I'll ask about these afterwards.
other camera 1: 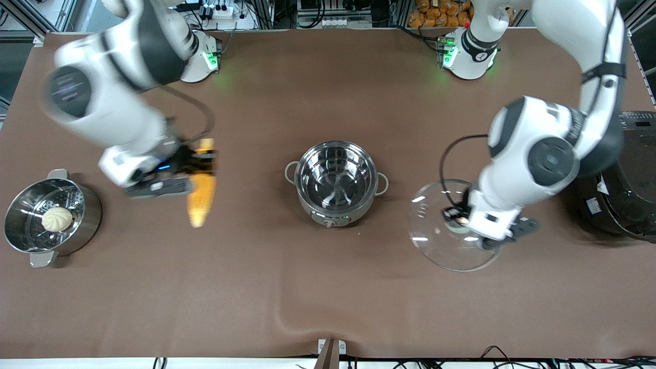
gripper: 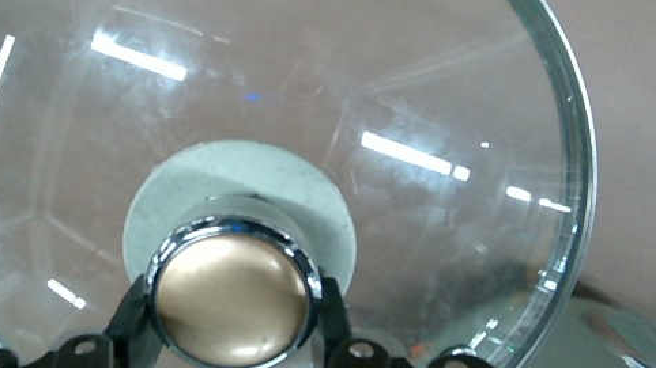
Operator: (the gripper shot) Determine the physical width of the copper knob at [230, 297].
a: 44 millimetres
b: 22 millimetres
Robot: a
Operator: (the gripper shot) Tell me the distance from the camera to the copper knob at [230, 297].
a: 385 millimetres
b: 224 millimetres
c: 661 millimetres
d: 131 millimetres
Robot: d
